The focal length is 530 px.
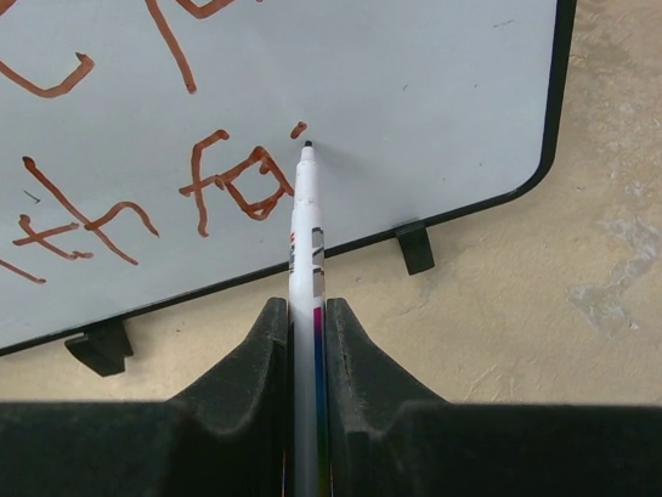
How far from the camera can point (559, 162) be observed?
10.35 inches

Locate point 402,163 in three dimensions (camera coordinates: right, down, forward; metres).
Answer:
(0.028, -0.033, 0.208)

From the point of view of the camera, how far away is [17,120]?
0.16 m

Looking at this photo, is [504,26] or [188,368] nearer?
[504,26]

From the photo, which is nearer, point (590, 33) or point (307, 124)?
point (307, 124)

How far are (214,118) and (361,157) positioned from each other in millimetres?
58

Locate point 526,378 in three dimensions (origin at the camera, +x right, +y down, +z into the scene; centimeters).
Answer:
(9.6, 6.4, 26.2)

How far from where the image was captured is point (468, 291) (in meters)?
0.26

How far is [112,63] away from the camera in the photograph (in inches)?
6.02

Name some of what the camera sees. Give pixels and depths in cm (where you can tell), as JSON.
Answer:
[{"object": "board", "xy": [422, 63], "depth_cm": 17.4}, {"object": "white marker", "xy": [305, 233]}]

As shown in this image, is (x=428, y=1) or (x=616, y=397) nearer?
(x=428, y=1)

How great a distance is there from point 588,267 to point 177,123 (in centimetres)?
20.4

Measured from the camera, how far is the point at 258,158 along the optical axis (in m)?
0.19

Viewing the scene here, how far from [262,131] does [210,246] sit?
0.06 m

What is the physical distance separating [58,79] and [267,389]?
12.3cm

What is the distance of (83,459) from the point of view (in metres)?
0.03

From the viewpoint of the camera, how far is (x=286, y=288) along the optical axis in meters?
0.27

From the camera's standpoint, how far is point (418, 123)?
0.19 meters
